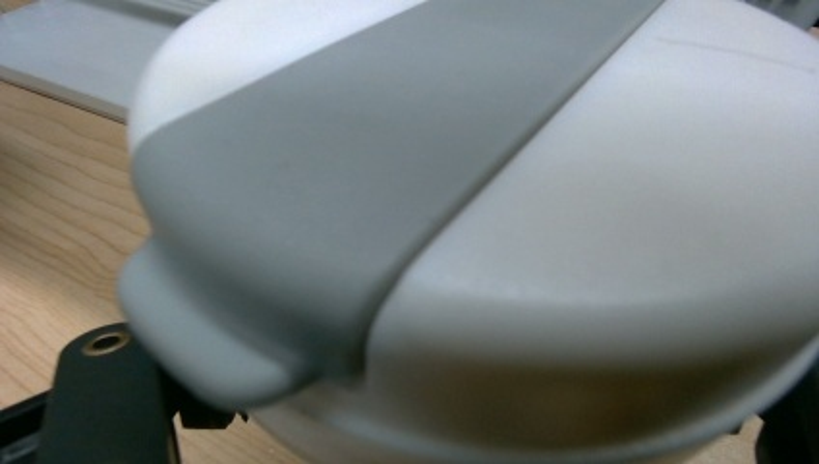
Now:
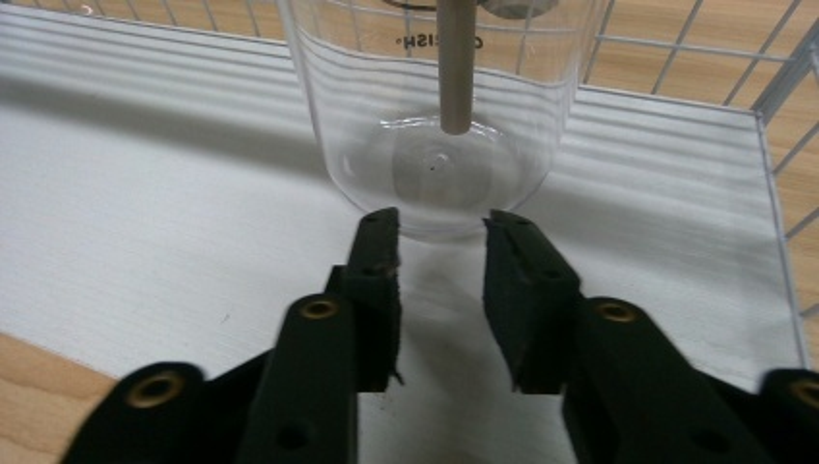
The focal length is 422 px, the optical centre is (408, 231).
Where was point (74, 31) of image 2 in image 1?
out of view
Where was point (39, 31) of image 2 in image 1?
out of view
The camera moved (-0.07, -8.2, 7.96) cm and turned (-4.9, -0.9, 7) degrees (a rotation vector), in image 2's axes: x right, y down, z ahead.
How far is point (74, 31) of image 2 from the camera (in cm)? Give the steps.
In image 1: out of view, so can't triangulate
Depth by eye ≈ 21.6 cm
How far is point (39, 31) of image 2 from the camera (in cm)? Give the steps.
In image 1: out of view, so can't triangulate
Depth by eye ≈ 21.9 cm
